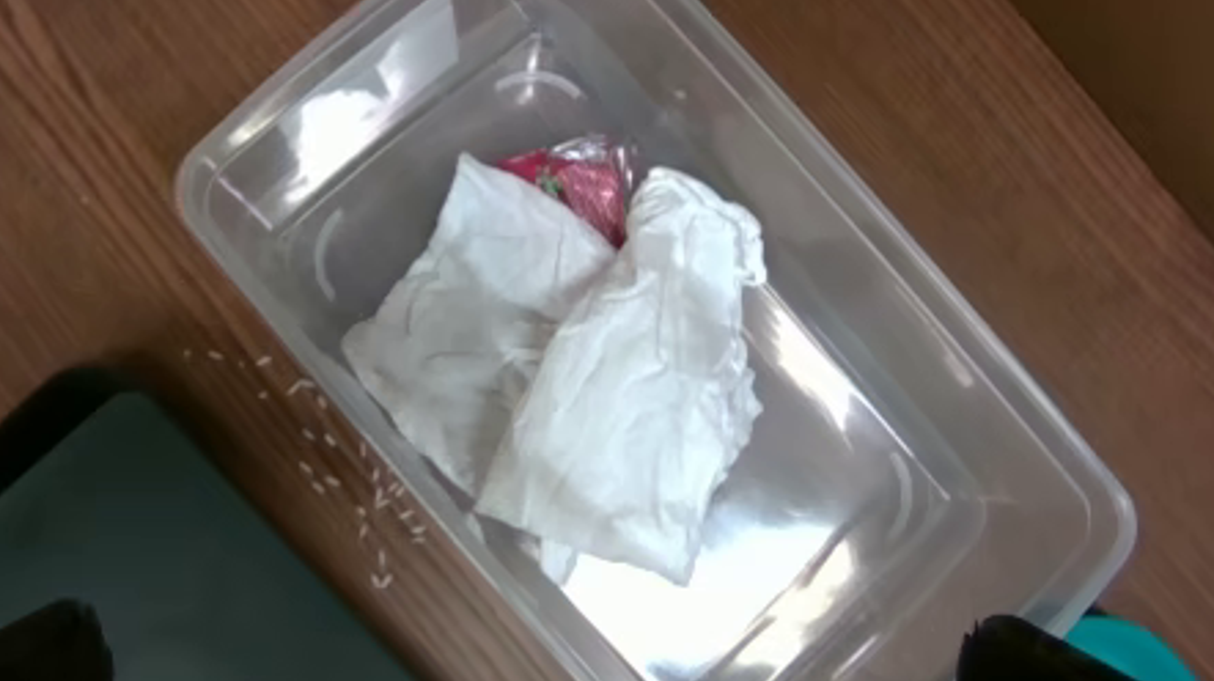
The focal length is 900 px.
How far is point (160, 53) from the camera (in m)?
0.402
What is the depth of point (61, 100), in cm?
39.6
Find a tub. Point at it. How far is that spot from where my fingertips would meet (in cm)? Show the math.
Where the fingertips would meet: pixel (531, 652), depth: about 9.5 cm
Tub: pixel (355, 75), depth: about 32.2 cm
Ahead = object depth - fingertip depth = 32.2 - 9.5 = 22.7 cm
Right of the fingertips: about -6.6 cm
Down from the fingertips: about -12.8 cm
Distance = sqrt(ahead^2 + right^2 + down^2) = sqrt(22.7^2 + (-6.6)^2 + (-12.8)^2) = 26.9 cm
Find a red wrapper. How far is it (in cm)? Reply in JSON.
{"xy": [578, 174], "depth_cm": 38.7}
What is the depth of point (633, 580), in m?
0.392
